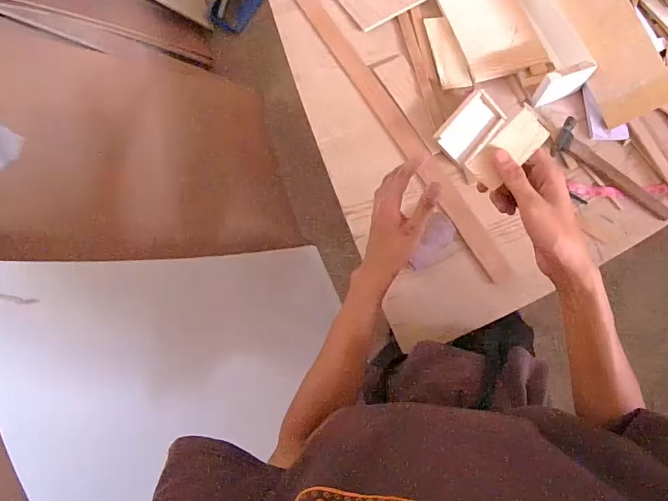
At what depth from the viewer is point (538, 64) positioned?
0.76m

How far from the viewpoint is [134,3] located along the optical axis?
4.502 ft

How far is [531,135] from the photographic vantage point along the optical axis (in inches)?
13.95

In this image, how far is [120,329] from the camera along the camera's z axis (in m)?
0.75

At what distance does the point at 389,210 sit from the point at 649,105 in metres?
0.60

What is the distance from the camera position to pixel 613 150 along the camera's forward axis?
2.378ft

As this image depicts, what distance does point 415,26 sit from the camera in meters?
0.82

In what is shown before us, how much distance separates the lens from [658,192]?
0.70m

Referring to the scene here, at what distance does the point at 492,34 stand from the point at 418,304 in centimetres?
59.0

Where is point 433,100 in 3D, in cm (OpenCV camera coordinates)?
(19.7, -30.4, 79.7)

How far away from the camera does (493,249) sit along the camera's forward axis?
717mm

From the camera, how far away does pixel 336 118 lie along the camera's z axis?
2.687 ft

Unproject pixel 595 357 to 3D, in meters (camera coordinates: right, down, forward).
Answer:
(0.236, 0.108, 0.329)

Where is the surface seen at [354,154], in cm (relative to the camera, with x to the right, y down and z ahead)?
(3.9, -18.6, 80.1)

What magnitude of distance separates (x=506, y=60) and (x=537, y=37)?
4.09 inches

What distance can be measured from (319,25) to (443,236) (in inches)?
21.83

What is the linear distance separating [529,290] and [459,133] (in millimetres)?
317
